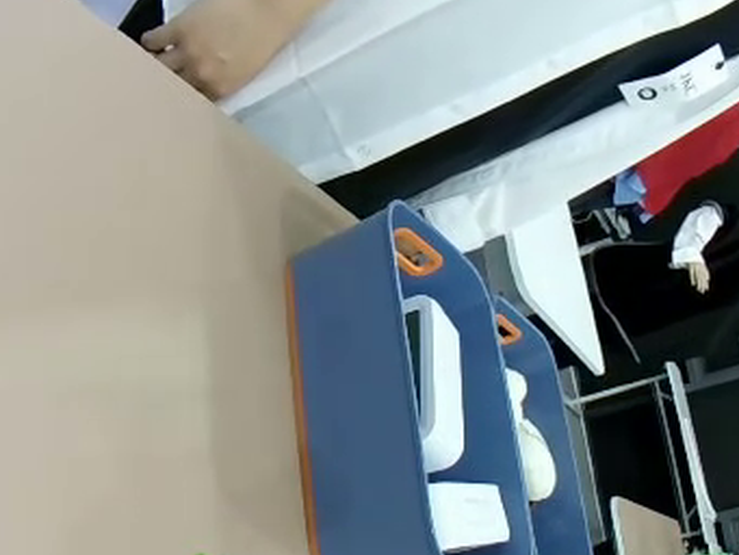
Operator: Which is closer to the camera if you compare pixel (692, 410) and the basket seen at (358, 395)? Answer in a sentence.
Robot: The basket seen at (358, 395) sits closer.
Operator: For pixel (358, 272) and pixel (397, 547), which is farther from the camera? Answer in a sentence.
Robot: Pixel (358, 272) lies farther out.
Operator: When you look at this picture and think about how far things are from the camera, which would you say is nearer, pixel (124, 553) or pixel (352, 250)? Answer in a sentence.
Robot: That's pixel (124, 553).
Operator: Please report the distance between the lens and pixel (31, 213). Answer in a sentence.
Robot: Its depth is about 0.383 meters.
